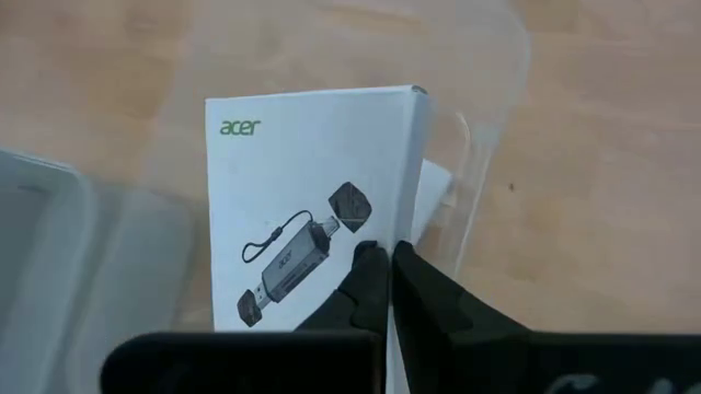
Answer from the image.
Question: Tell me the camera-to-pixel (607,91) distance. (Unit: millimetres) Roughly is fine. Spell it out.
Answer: One hundred eighty-seven millimetres

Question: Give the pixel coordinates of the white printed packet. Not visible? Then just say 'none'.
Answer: (312,186)

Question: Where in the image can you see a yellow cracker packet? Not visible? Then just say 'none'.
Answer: none

